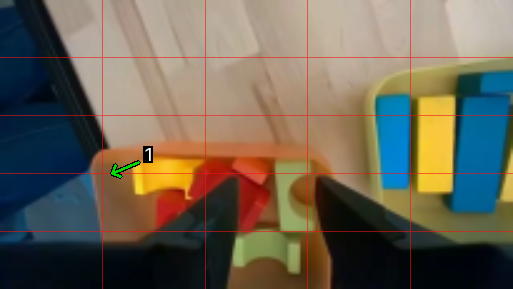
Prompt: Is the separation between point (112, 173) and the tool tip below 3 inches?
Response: No

